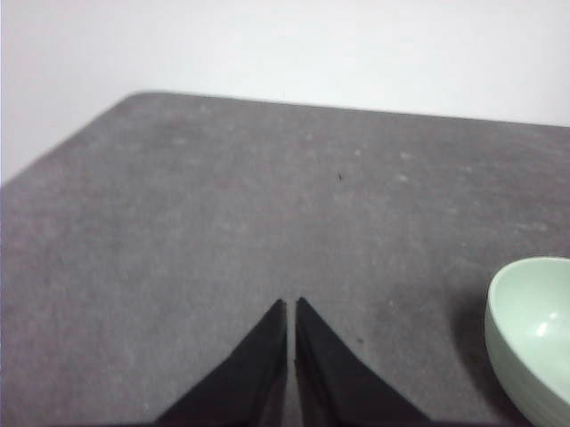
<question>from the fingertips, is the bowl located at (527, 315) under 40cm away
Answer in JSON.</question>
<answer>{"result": true}</answer>
